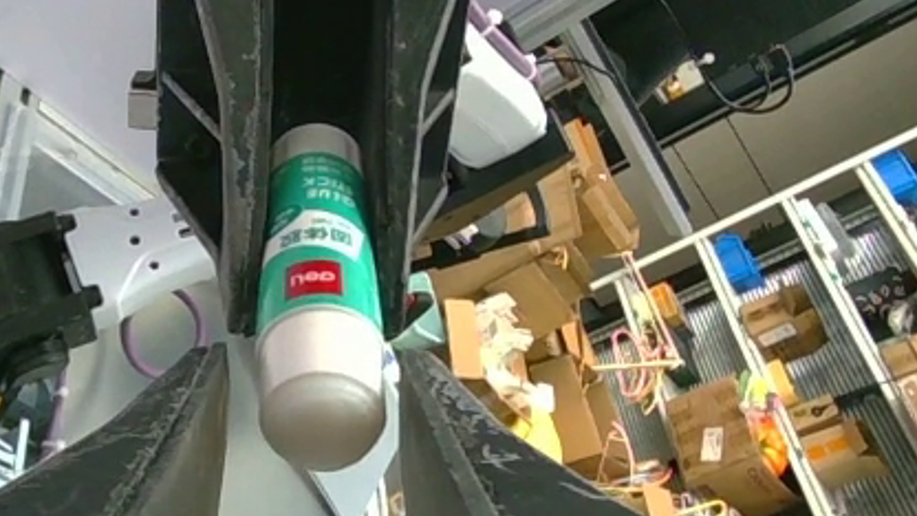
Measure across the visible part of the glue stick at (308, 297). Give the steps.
Real size ≈ 1.8 cm
Opposite edges: (261, 297), (378, 297)
Apparent size = 378 − 261 = 117 px
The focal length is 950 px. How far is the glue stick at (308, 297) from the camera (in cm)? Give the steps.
Depth = focal length × real size ÷ apparent size = 950 × 1.8 ÷ 117 = 14.6 cm
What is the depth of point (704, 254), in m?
4.169
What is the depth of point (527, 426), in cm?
314.8
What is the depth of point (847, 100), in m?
4.354
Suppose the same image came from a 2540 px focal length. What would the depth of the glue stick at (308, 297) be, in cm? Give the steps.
Depth = focal length × real size ÷ apparent size = 2540 × 1.8 ÷ 117 = 39.1 cm
